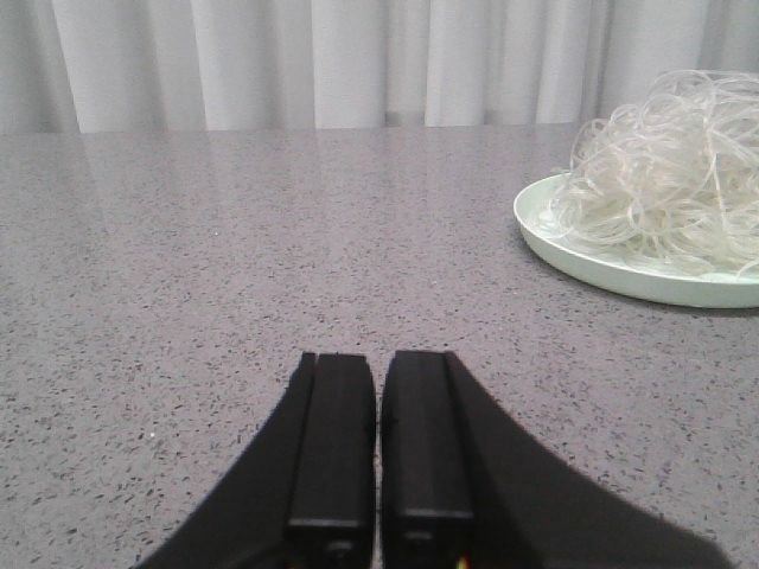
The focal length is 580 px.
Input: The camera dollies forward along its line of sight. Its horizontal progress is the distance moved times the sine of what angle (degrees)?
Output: 62
